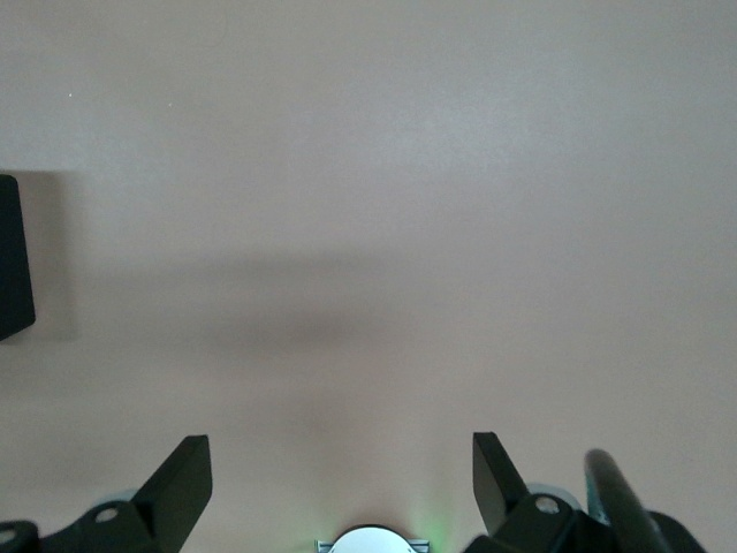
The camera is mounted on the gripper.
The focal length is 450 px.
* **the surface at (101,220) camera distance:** 64.4 cm.
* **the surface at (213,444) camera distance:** 70.9 cm.
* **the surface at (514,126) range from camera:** 58.9 cm.
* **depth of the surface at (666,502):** 68.9 cm.
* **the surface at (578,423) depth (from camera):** 67.0 cm.
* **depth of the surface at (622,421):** 66.5 cm.
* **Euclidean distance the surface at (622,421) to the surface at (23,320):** 89.3 cm.
